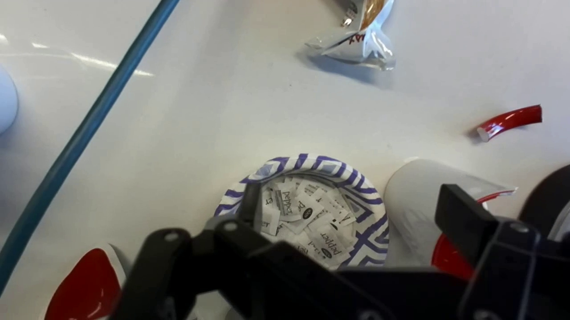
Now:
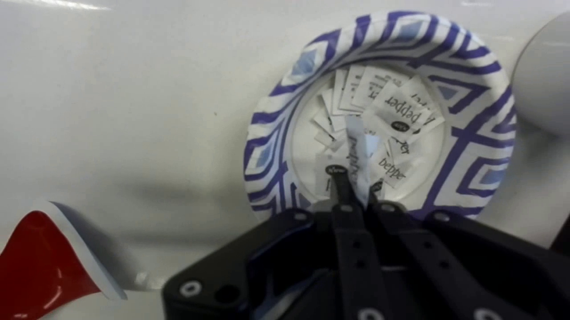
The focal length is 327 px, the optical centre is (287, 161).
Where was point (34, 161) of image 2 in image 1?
[103, 215]
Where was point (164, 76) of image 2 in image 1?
[193, 172]
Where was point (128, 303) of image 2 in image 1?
out of view
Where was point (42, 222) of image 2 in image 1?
[100, 256]
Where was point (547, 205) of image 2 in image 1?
hidden
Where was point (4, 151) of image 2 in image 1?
[88, 208]
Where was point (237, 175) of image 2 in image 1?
hidden
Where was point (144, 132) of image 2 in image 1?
[175, 204]
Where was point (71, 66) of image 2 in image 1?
[140, 162]
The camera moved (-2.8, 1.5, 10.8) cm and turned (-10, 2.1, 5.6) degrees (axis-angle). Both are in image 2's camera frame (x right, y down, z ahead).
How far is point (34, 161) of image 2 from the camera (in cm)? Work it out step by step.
In image 1: (103, 215)
Lens distortion: small
With the camera's turn undone = (103, 215) rotated by (10, -2.1, -5.6) degrees = (94, 176)
Shift in x = 94 - 34 = 60 px
Pixels from centre = 94 - 287 = -193 px
Depth = (focal length × move right - pixels from centre × move ahead) / shift = (327 × (-2.8) - (-193) × 10.8) / 60 = (-915.6 - (-2084.4)) / 60 = 1168.8 / 60 = 19.5 cm
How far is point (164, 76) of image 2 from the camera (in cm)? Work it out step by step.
In image 1: (193, 172)
Lens distortion: small
With the camera's turn undone = (193, 172) rotated by (10, -2.1, -5.6) degrees = (178, 124)
Shift in y = 124 - 76 = 48 px
Pixels from centre = 124 - 161 = -37 px
Depth = (focal length × move down - pixels from centre × move ahead) / shift = (327 × 1.5 - (-37) × 10.8) / 48 = (490.5 - (-399.6)) / 48 = 890.1 / 48 = 18.5 cm
